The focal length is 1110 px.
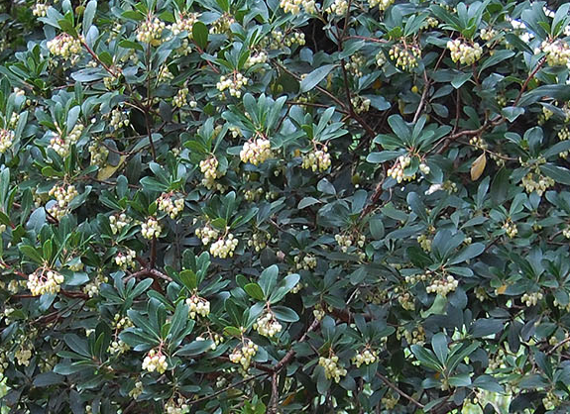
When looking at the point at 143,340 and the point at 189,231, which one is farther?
the point at 189,231

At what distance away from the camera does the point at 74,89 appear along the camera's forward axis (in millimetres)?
3153

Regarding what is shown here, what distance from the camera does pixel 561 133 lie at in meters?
3.25

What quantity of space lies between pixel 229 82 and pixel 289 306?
68 centimetres

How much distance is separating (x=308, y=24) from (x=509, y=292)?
1247mm

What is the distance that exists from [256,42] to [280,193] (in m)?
0.42

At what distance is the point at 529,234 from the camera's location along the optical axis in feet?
10.5

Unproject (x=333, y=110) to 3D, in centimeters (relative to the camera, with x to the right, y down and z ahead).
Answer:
(14, -27, 315)

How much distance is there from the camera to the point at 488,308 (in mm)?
3249

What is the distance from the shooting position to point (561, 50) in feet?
9.70

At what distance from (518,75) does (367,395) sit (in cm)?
106

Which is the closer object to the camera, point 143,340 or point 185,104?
point 143,340

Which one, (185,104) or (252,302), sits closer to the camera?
(252,302)

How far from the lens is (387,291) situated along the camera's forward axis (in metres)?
2.99

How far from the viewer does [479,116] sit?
3.33 m

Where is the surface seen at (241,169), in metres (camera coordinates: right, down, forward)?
(-0.12, -0.10, 3.12)

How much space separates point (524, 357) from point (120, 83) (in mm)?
1344

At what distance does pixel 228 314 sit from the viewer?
2.64 m

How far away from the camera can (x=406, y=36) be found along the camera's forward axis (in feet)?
9.92

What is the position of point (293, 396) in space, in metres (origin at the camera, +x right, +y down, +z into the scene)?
(0.03, 0.53, 3.07)

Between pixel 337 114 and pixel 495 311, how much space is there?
721 mm
